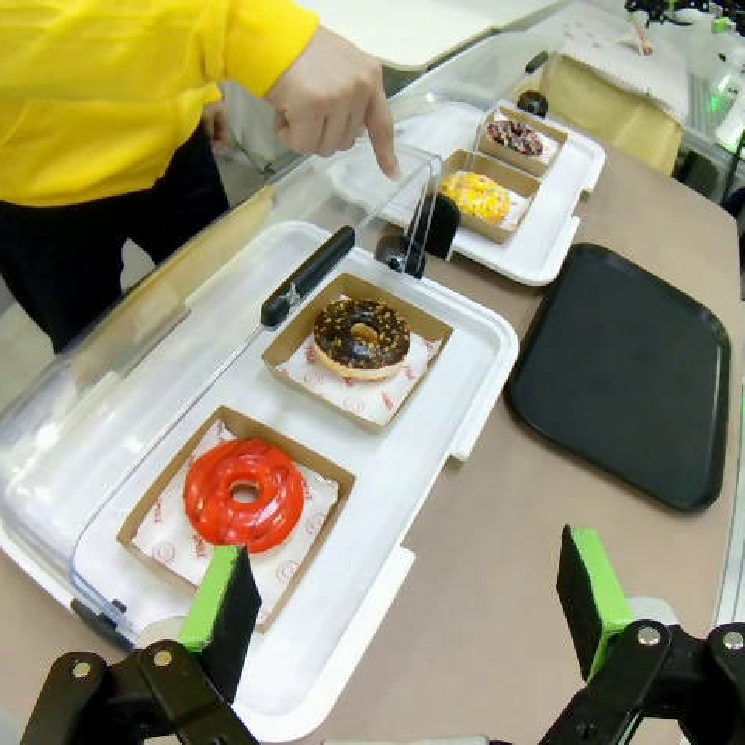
Quick one: is the chocolate donut near <360, 340> under 20 centimeters wide? yes
The black tray near <620, 376> to the chocolate donut near <360, 340>, how far in centimeters? Just the number. 30.1
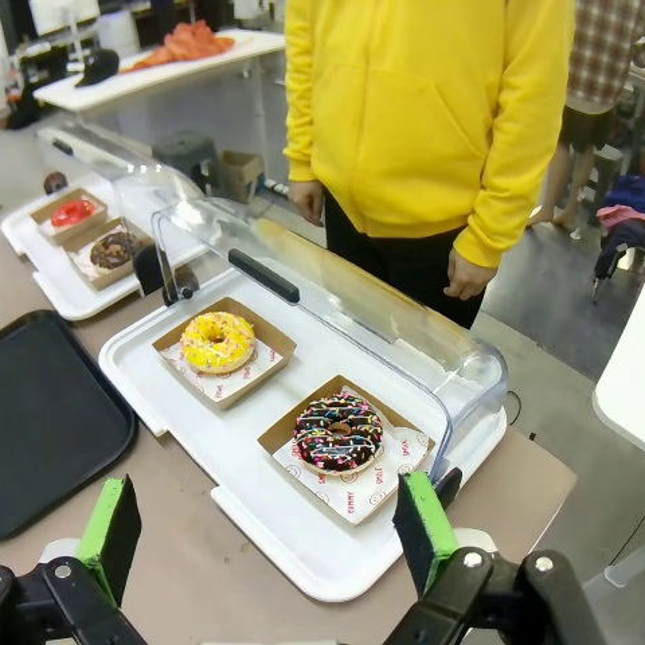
The black tray near <30, 422> to the chocolate donut near <337, 430>, how far in centimeters? Just the number. 39.9
